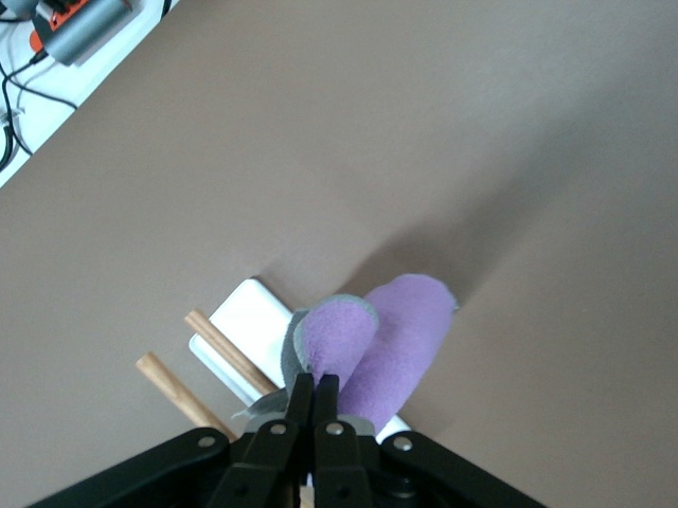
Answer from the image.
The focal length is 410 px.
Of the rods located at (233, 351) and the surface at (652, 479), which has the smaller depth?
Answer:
The rods located at (233, 351).
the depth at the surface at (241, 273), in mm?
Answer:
Roughly 435 mm.
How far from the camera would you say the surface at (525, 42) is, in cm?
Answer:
Roughly 38.0 cm.
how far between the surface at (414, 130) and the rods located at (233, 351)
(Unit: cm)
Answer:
Roughly 26.5 cm.
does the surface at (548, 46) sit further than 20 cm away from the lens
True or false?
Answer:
True.
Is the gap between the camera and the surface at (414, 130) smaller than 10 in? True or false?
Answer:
False.
